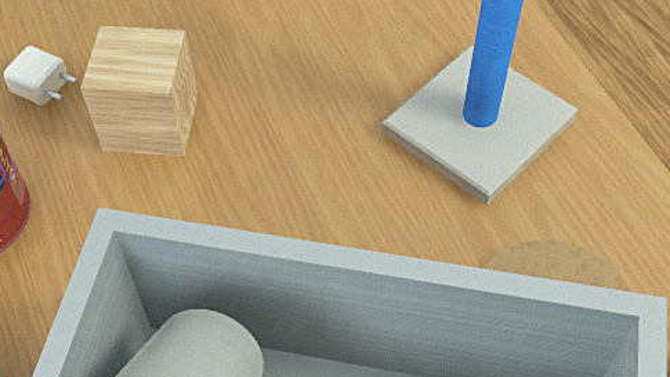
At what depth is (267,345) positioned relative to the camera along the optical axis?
576mm

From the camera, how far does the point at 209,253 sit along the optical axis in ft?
1.617

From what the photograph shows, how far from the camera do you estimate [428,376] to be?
56.6 centimetres

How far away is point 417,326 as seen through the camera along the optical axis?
51.5cm

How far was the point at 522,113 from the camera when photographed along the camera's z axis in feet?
2.206

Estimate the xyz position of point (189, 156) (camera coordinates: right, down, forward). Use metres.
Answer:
(-0.106, -0.023, 0.672)

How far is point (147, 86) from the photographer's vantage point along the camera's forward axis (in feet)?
2.034

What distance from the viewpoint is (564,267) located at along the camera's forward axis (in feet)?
2.007

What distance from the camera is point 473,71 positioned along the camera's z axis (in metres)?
0.628

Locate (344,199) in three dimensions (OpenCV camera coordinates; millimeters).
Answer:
(7, 8, 649)
